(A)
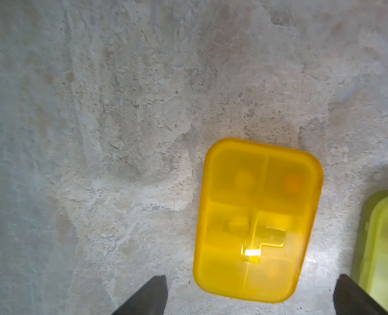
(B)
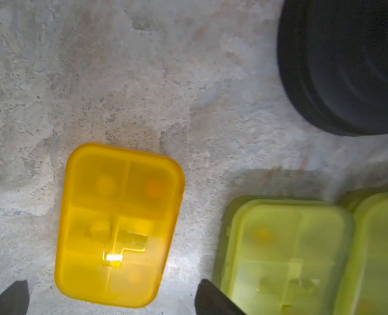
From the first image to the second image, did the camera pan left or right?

right

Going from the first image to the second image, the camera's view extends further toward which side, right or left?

right

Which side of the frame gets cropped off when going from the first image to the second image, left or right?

left

